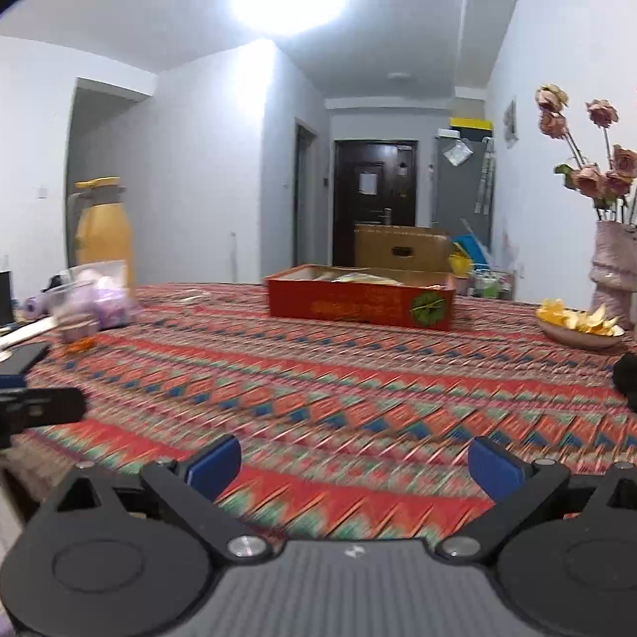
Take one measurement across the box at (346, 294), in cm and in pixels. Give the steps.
Physical span ≈ 31.2 cm
Edge pixels: (268, 289), (453, 301)
Apparent span = √((453 − 268)² + (301 − 289)²) = 185 px
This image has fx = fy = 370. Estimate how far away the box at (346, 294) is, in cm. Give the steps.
Distance from the camera = focal length × physical span ÷ apparent span = 370 × 31.2 ÷ 185 = 62.4 cm
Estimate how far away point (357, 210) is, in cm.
468.5
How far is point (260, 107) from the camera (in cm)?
248.1
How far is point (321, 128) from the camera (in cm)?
397.2
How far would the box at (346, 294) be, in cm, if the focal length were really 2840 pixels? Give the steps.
Distance from the camera = focal length × physical span ÷ apparent span = 2840 × 31.2 ÷ 185 = 479.0 cm
